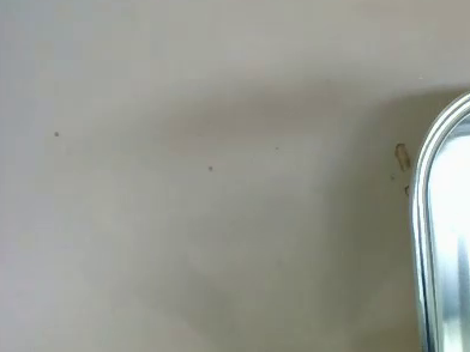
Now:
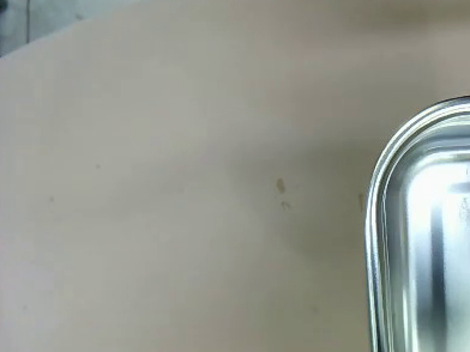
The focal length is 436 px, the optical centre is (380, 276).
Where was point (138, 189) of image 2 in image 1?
[128, 170]
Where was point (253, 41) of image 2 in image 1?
out of view
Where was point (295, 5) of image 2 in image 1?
out of view
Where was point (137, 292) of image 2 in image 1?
[143, 350]
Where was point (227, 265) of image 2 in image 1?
[303, 302]
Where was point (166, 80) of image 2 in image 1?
out of view
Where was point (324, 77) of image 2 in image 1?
out of view
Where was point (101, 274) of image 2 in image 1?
[80, 320]
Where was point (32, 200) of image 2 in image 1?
out of view
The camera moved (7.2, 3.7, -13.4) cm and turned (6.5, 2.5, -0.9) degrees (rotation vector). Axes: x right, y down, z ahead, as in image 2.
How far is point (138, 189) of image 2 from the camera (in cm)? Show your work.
In image 1: (128, 170)
Lens distortion: too large to triangulate
Depth ≈ 28.2 cm
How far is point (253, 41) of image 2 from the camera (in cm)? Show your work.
In image 1: out of view, so can't triangulate
Depth ≈ 27.4 cm
